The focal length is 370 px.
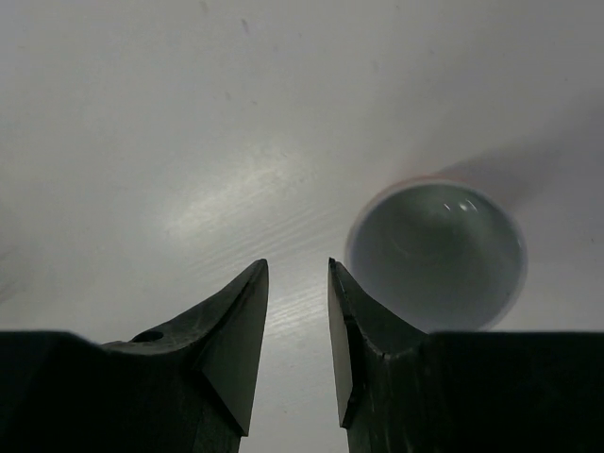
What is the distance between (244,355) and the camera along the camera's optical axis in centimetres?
11.1

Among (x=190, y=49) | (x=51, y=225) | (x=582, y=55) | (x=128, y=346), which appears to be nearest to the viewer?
(x=128, y=346)

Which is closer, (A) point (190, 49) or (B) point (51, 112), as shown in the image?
(A) point (190, 49)

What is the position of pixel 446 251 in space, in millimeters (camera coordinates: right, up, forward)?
(99, -19, 266)

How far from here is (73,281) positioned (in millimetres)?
359

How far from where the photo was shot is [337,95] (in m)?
0.269

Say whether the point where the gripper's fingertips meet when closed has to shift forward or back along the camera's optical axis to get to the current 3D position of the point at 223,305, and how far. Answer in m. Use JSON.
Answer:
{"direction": "back", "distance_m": 0.052}

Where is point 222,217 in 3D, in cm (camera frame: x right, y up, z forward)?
(-7.2, 0.6, 30.8)

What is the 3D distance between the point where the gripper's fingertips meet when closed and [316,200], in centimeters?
14.2

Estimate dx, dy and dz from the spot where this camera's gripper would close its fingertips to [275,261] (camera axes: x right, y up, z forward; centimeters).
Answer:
(-2.3, -1.2, 15.4)

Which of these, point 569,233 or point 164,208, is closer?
point 569,233

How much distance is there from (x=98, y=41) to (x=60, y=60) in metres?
0.043

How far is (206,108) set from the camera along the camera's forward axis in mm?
295

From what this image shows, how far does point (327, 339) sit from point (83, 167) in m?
0.265

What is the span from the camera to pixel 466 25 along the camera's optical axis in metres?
0.242

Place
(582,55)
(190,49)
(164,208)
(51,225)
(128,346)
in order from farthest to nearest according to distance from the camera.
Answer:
(51,225) → (164,208) → (190,49) → (582,55) → (128,346)

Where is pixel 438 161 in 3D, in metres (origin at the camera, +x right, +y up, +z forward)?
(0.091, 0.044, 0.260)

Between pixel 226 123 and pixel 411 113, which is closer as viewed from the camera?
pixel 411 113

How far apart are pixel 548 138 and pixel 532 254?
0.259ft

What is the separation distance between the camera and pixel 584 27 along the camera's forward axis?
227mm

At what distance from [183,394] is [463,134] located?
0.813 ft

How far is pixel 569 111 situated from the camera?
0.236m

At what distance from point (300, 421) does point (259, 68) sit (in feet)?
0.972

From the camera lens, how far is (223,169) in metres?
0.301

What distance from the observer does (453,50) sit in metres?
0.246

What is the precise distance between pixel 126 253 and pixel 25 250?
0.122m

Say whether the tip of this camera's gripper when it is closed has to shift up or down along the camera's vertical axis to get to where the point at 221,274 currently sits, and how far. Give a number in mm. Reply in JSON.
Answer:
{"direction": "down", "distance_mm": 24}
